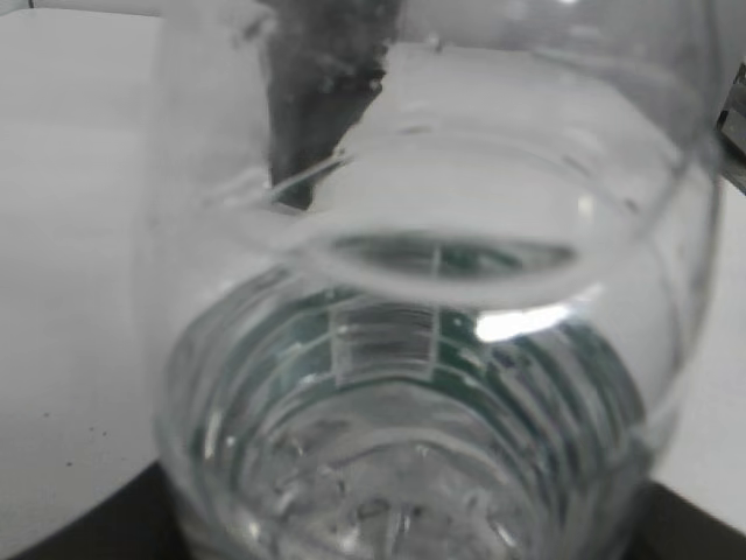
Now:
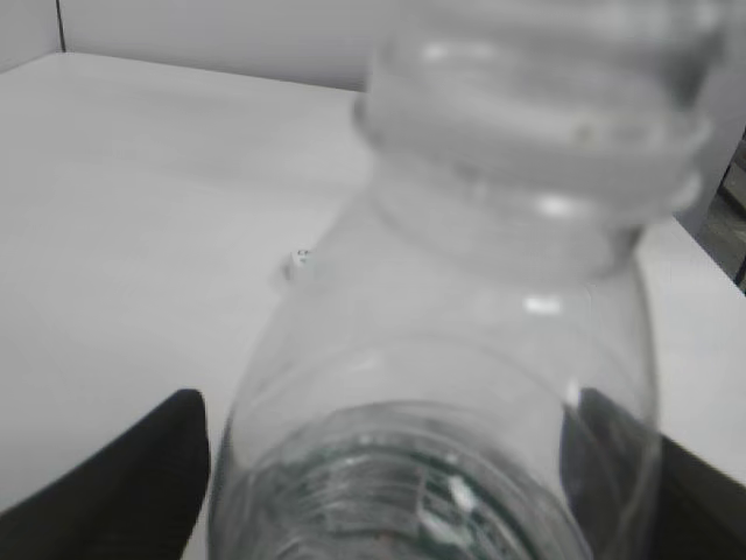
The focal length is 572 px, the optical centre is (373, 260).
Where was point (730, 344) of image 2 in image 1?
[740, 256]
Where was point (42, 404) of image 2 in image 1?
[8, 338]
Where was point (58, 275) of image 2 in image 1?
[25, 216]
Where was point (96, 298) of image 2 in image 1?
[65, 235]
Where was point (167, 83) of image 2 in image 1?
[139, 33]
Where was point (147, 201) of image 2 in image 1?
[119, 143]
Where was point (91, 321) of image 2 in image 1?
[60, 258]
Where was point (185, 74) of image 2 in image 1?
[159, 24]
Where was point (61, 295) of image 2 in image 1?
[28, 234]
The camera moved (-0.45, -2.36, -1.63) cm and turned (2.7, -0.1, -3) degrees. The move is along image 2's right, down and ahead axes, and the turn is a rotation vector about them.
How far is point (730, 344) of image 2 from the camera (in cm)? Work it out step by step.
Same point in image 1: (740, 256)
Lens distortion: small
Corrected for the turn = (740, 256) rotated by (-2.7, 0.1, 3) degrees = (741, 302)
Shift in y = 302 - 344 = -42 px
Pixels from centre = 302 - 260 = 42 px
Depth = (focal length × move down - pixels from centre × move ahead) / shift = (572 × (-2.36) - 42 × (-1.63)) / (-42) = (-1349.92 - (-68.46)) / (-42) = -1281.46 / (-42) = 30.5 cm
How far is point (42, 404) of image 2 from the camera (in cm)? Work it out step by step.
Same point in image 1: (8, 338)
Lens distortion: small
Corrected for the turn = (8, 338) rotated by (-2.7, 0.1, 3) degrees = (3, 346)
Shift in y = 346 - 404 = -58 px
Pixels from centre = 346 - 260 = 86 px
Depth = (focal length × move down - pixels from centre × move ahead) / shift = (572 × (-2.36) - 86 × (-1.63)) / (-58) = (-1349.92 - (-140.18)) / (-58) = -1209.74 / (-58) = 20.9 cm
